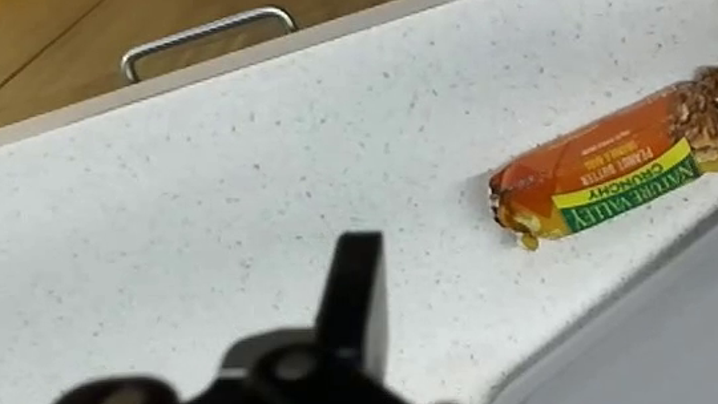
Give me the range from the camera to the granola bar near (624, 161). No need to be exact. approximately 43 cm
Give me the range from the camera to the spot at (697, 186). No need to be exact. approximately 46 cm
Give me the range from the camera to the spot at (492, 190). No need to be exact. approximately 45 cm
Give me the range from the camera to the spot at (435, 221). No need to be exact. approximately 48 cm
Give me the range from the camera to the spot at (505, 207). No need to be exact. approximately 45 cm
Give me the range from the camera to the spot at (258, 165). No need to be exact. approximately 48 cm
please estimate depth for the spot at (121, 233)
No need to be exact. approximately 50 cm
